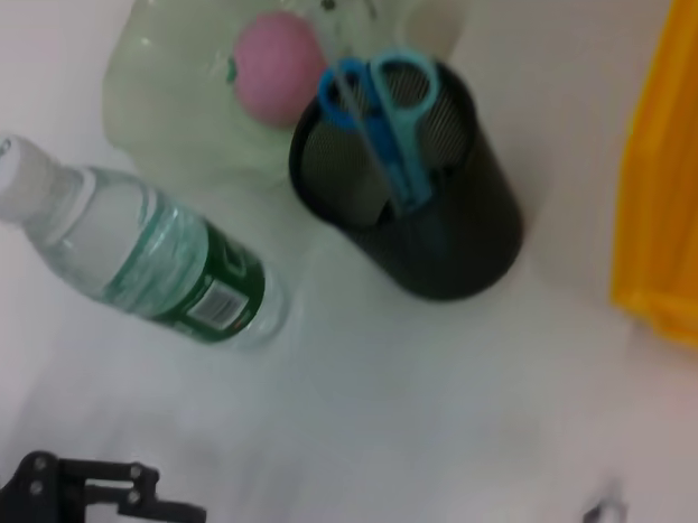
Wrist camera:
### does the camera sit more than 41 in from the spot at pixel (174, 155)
no

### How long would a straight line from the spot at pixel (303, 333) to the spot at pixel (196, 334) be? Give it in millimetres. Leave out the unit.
61

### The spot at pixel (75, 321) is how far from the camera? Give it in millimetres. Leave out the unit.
456

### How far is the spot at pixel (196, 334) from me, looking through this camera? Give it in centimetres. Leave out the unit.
34.8

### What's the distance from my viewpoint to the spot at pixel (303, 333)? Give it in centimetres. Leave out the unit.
37.9

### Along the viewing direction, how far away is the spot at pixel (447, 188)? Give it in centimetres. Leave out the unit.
25.6

